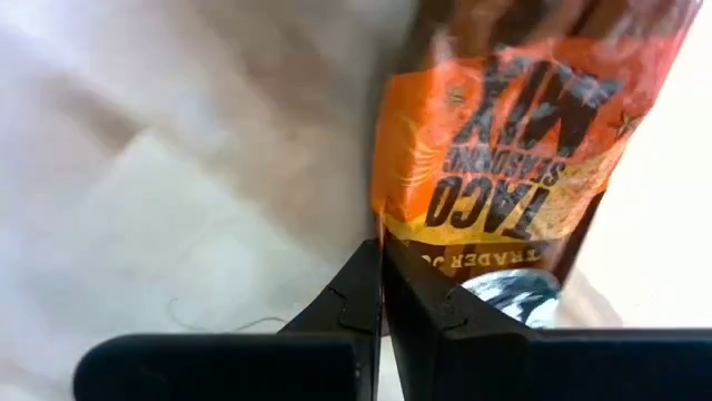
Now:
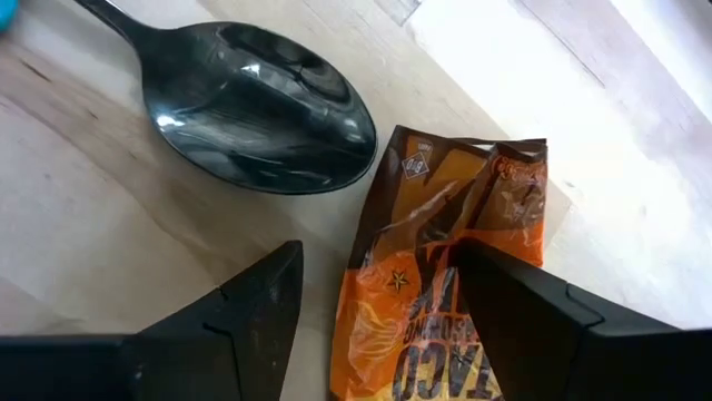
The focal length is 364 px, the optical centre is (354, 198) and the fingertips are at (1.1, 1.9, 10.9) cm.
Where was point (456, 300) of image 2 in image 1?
[522, 134]
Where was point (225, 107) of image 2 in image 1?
out of view
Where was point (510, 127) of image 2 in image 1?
out of view
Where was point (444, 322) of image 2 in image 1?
[498, 156]
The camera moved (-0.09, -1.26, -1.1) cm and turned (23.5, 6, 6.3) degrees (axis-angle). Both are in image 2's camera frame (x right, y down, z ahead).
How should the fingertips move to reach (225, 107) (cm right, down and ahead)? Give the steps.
In image 1: out of view, so can't triangulate
Depth by eye ≈ 9.4 cm
Right of the camera = (x - centre x) · depth / focal length = (225 - 354) · 9.4 / 364 = -3.3 cm
Down from the camera = (y - centre y) · depth / focal length = (107 - 198) · 9.4 / 364 = -2.4 cm
Offset = (right, down, depth) - fingertips = (-3.3, -2.4, 9.4) - (1.1, 1.9, 10.9) = (-4.4, -4.3, -1.5) cm
Would closing now pinch that exact spot? no
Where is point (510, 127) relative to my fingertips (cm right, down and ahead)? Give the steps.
In image 1: out of view, so can't triangulate
Depth by eye ≈ 13.8 cm
Right of the camera = (x - centre x) · depth / focal length = (510 - 354) · 13.8 / 364 = 5.9 cm
Down from the camera = (y - centre y) · depth / focal length = (127 - 198) · 13.8 / 364 = -2.7 cm
Offset = (right, down, depth) - fingertips = (5.9, -2.7, 13.8) - (1.1, 1.9, 10.9) = (4.8, -4.6, 2.9) cm
Would closing now pinch that exact spot? no
